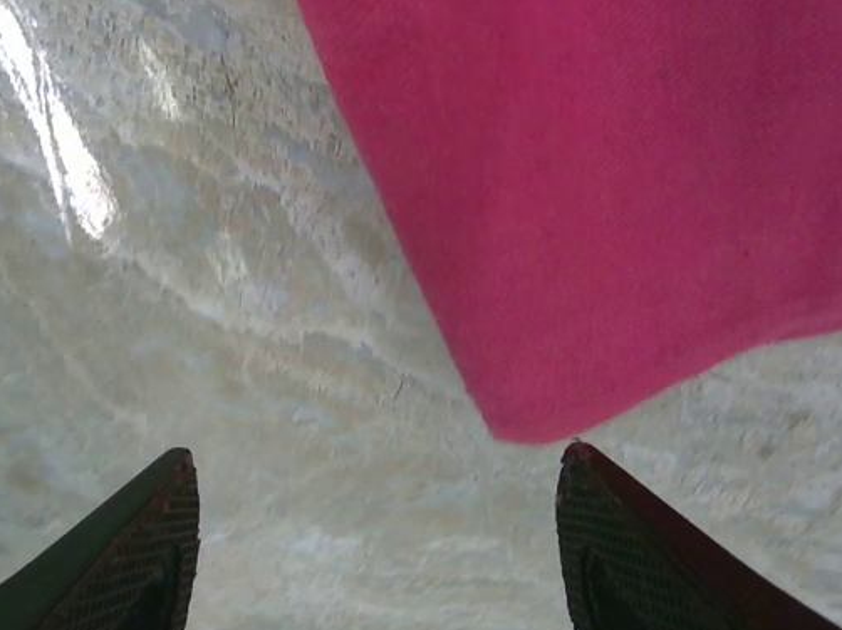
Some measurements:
For the TCP to aim directly at the ribbed cloth at (606, 54), the required in-plane correction is 0.039 m right and 0.053 m up.
For the fingertips to be even with the ribbed cloth at (606, 54), the arm must advance 0.045 m.
